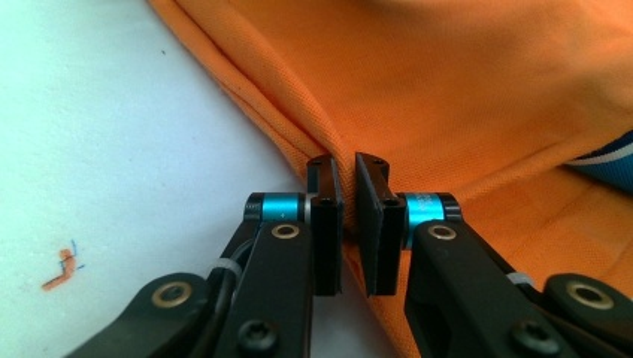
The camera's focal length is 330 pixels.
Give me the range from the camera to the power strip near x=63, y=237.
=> I can't find the power strip in this picture.
